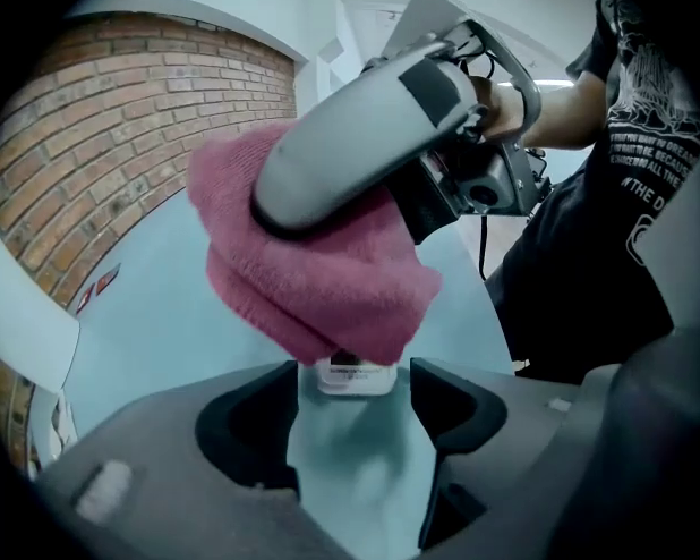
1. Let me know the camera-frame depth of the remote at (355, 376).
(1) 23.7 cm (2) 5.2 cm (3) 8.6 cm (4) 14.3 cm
3
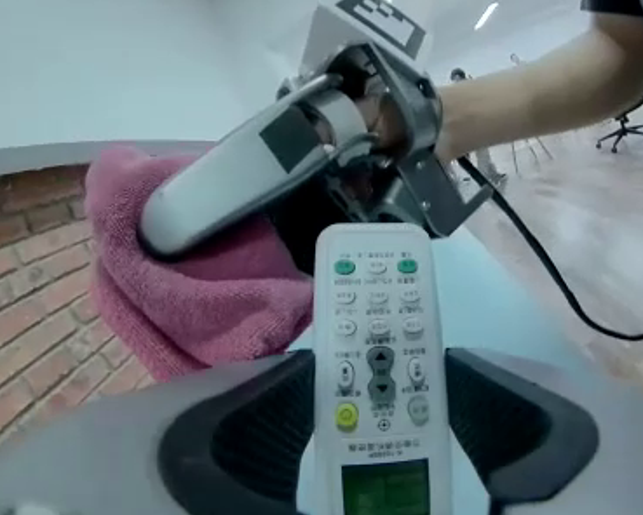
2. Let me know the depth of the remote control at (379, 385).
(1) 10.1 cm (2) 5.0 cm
1
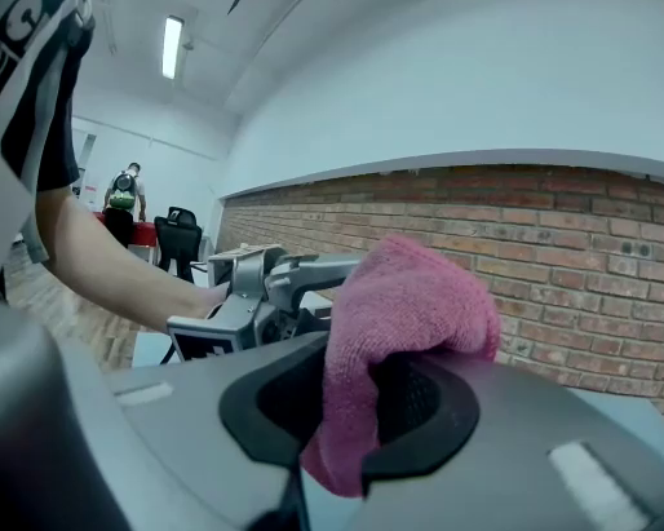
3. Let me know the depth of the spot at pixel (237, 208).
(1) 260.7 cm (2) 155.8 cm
1
